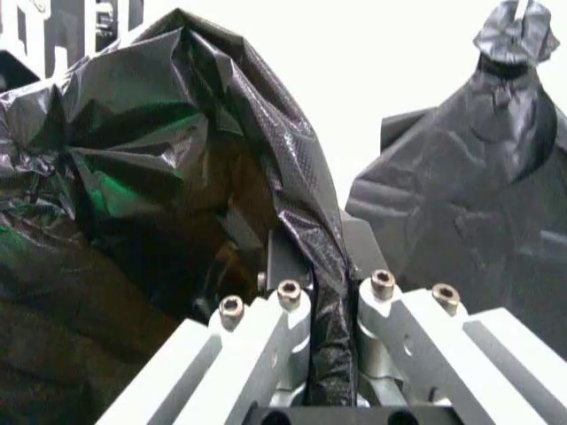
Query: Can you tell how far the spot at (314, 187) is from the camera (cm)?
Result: 11.1 cm
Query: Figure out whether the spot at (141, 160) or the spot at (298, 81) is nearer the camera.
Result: The spot at (141, 160)
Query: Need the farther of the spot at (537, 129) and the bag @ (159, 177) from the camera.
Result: The spot at (537, 129)
